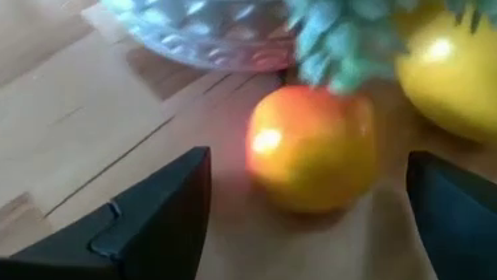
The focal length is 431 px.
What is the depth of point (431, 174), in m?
0.088
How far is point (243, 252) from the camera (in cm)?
10.4
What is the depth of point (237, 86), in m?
0.128
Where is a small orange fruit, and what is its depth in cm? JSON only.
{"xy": [309, 146], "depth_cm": 9.6}
